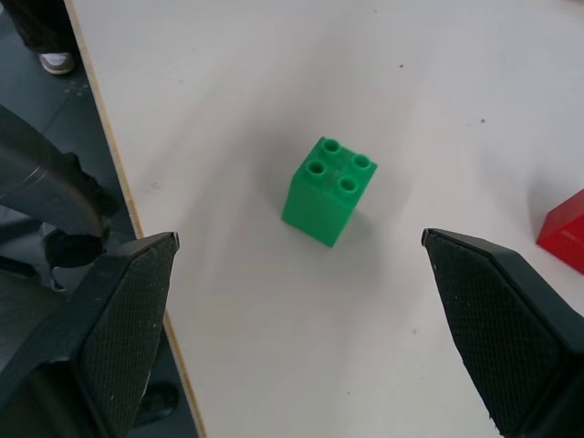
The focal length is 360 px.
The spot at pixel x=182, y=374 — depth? That's 15.0 cm.
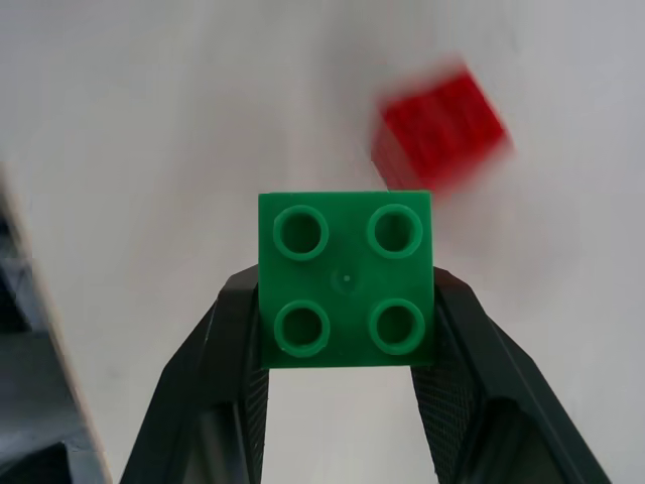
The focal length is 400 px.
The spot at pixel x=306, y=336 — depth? That's 7.5 cm.
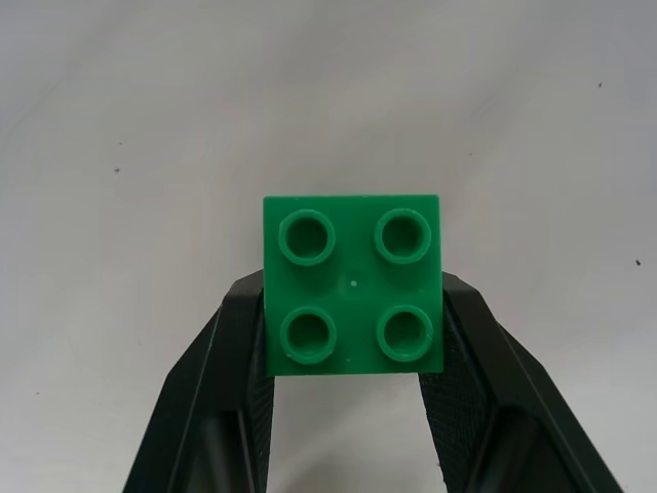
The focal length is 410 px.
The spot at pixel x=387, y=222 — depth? That's 7.5 cm.
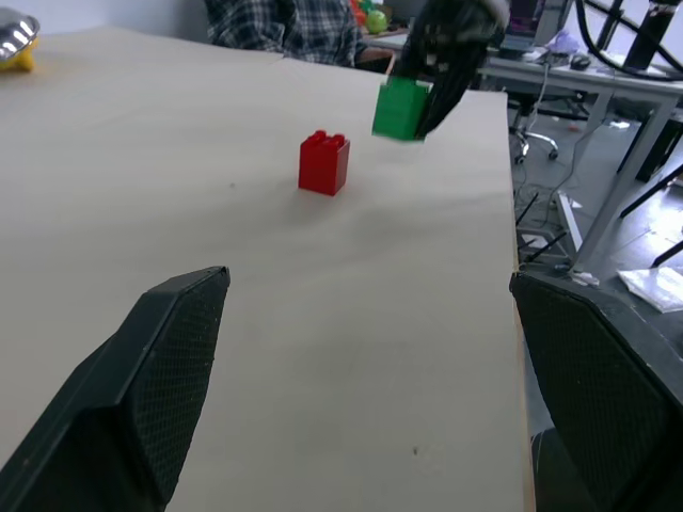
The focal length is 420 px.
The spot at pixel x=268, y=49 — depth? That's 96.3 cm.
